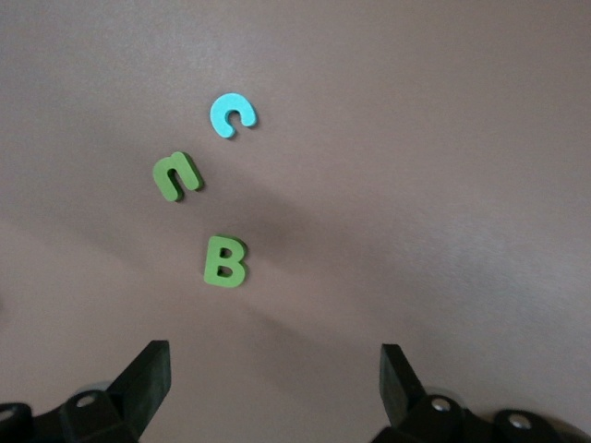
Operator: In a Cartesian frame with y pointing up over the image, would subtracting the y of the small green letter at pixel (226, 269) from the y of the green n-shaped letter at pixel (179, 163) give a positive or negative number?
Robot: positive
Operator: To extend this photo's scene beyond the green n-shaped letter at pixel (179, 163), continuing away from the gripper, should I add canvas on the left or right edge?
Robot: left
Operator: Suppose the green n-shaped letter at pixel (179, 163) and a cup placed at the exact middle of the image trade positions. Which way does the green n-shaped letter at pixel (179, 163) travel, left or right?
Robot: right
